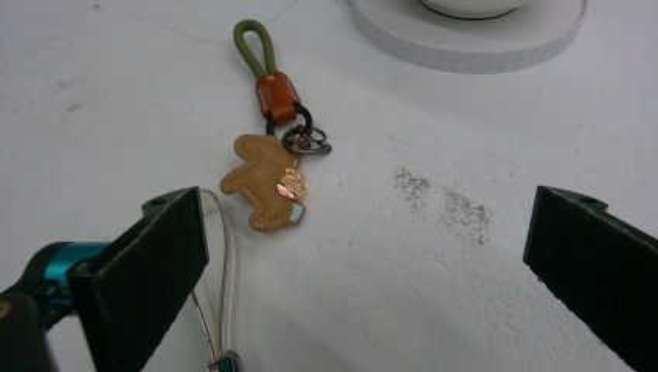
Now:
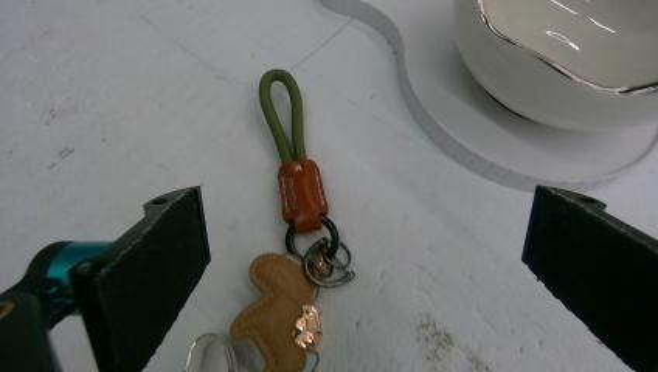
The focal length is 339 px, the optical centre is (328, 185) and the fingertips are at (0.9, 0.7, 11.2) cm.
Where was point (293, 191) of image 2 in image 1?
[268, 93]
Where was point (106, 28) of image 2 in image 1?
[104, 27]
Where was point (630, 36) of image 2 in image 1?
out of view
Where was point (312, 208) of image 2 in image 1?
[287, 101]
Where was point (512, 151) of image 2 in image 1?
[456, 39]
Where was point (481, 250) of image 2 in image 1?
[444, 117]
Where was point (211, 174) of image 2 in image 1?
[199, 102]
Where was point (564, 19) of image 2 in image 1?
out of view
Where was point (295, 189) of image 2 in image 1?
[270, 91]
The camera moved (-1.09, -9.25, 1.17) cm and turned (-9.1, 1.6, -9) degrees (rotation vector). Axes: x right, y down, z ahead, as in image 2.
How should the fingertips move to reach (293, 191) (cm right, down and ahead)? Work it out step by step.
Same point in image 1: (268, 93)
Lens distortion: small
Corrected for the turn = (268, 93) rotated by (9.1, -1.6, 9) degrees = (275, 22)
Parallax in y = 22 - 191 = -169 px
Pixels from centre = 22 - 185 = -163 px
Depth = (focal length * move down - pixels from centre * move ahead) / parallax = (339 * (-9.25) - (-163) * 1.17) / (-169) = (-3135.75 - (-190.71)) / (-169) = -2945.04 / (-169) = 17.4 cm
Right of the camera = (x - centre x) * depth / focal length = (293 - 328) * 17.4 / 339 = -1.8 cm
Down from the camera = (y - centre y) * depth / focal length = (191 - 185) * 17.4 / 339 = 0.3 cm
Offset = (right, down, depth) - fingertips = (-1.8, 0.3, 17.4) - (0.9, 0.7, 11.2) = (-2.7, -0.4, 6.2) cm
Between the fingers? no
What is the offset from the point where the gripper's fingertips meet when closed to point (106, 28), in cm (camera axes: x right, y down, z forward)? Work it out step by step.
Same point in image 1: (104, 27)
Lens distortion: small
Corrected for the turn = (104, 27) rotated by (9.1, -1.6, 9) degrees = (101, -88)
Parallax in y = -88 - 28 = -116 px
Pixels from centre = -88 - 185 = -273 px
Depth = (focal length * move down - pixels from centre * move ahead) / parallax = (339 * (-9.25) - (-273) * 1.17) / (-116) = (-3135.75 - (-319.41)) / (-116) = -2816.34 / (-116) = 24.3 cm
Right of the camera: about -16.1 cm
Down from the camera: about -11.4 cm
Offset = (right, down, depth) - fingertips = (-16.1, -11.4, 24.3) - (0.9, 0.7, 11.2) = (-17.0, -12.1, 13.1) cm
Between the fingers? no
